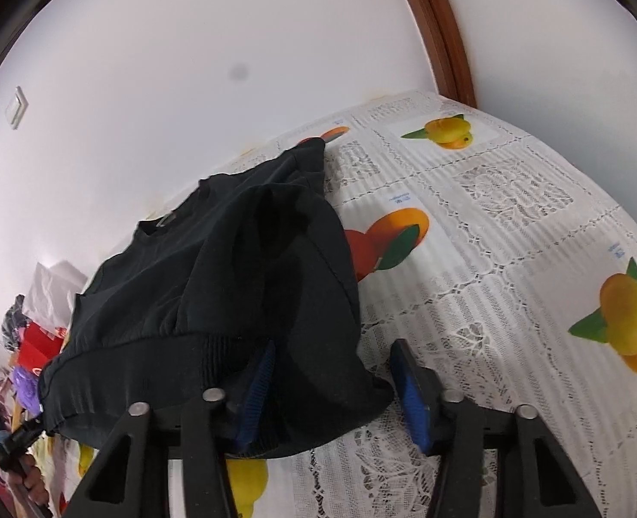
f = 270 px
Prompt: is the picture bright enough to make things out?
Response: yes, it's well lit, though a bit soft and grainy.

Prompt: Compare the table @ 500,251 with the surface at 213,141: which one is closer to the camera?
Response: the table @ 500,251

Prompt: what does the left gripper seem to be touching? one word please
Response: clothing

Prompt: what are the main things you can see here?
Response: dark garment, fruit-print tablecloth, gripper jaws, white wall, light switch, part of a hand

